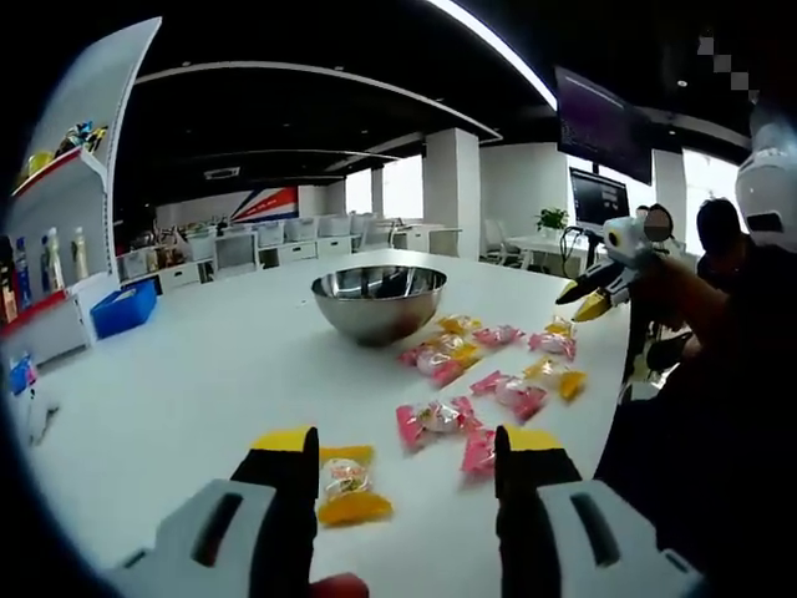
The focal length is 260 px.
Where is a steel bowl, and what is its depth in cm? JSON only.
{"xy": [375, 304], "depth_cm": 29.5}
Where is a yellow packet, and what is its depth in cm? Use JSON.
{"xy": [353, 501], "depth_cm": 13.5}
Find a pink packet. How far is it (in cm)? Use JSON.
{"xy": [554, 343], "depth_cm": 33.3}
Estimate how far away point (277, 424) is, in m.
0.215
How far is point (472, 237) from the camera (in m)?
4.528
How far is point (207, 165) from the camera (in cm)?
389.9
